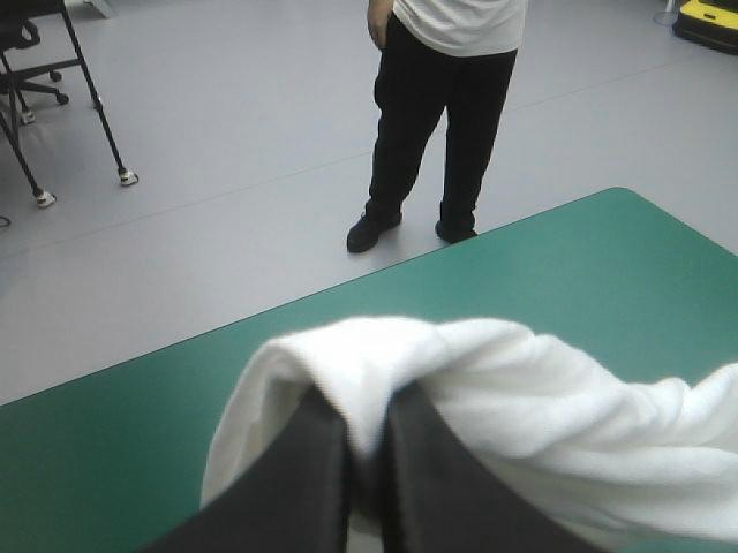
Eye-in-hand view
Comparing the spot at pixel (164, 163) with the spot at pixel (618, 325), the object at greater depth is the spot at pixel (164, 163).
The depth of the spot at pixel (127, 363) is 77 cm.
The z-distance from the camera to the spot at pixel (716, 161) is 255 cm.
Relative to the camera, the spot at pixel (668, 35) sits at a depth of 375 cm.
